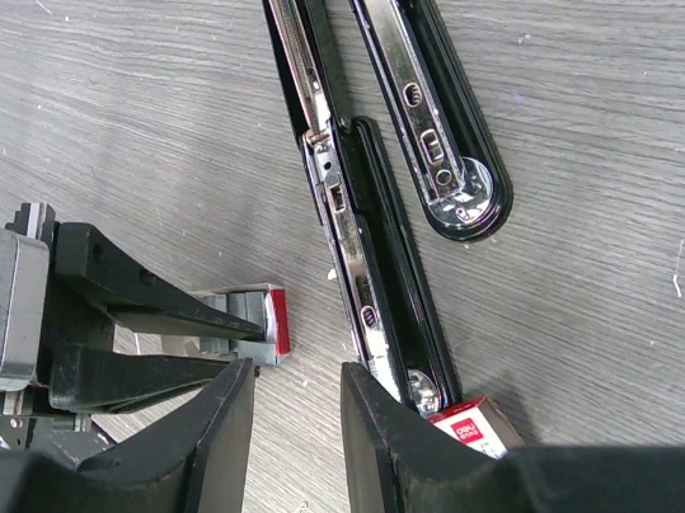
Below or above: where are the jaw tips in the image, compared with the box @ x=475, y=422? above
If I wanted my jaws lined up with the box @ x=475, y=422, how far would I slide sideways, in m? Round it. right 0.07 metres
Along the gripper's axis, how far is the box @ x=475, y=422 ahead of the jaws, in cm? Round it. ~1 centimetre
